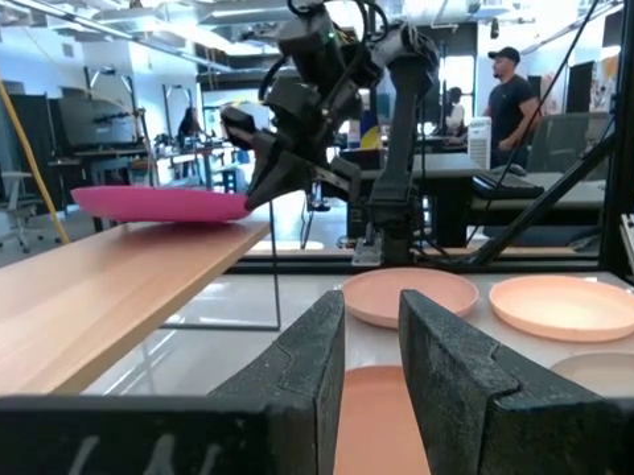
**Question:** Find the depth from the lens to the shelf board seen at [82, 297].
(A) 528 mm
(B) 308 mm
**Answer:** B

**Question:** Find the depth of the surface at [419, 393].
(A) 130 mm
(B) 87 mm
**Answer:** B

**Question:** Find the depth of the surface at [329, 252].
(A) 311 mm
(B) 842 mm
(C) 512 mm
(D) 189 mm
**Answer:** B

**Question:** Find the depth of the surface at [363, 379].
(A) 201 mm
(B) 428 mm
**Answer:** B

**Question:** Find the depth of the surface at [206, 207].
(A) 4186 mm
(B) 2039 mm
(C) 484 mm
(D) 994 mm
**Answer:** C

